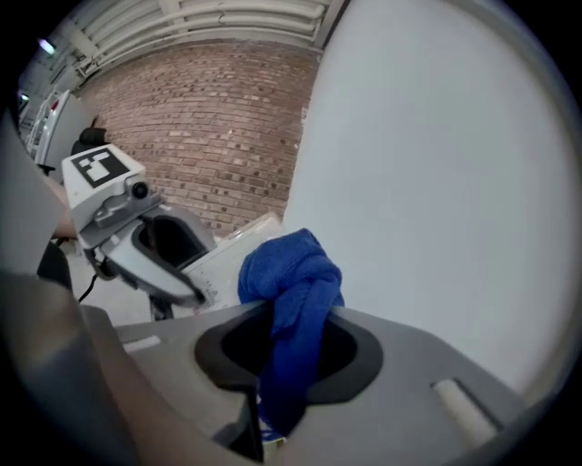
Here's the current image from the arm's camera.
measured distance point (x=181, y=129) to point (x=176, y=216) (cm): 124.7
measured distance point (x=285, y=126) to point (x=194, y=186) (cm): 80.6
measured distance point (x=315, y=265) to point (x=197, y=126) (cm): 130.7
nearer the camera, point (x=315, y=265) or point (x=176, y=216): point (x=315, y=265)
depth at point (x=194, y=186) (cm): 83.6
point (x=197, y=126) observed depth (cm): 76.7
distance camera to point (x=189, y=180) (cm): 82.3
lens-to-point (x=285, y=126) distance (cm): 88.8
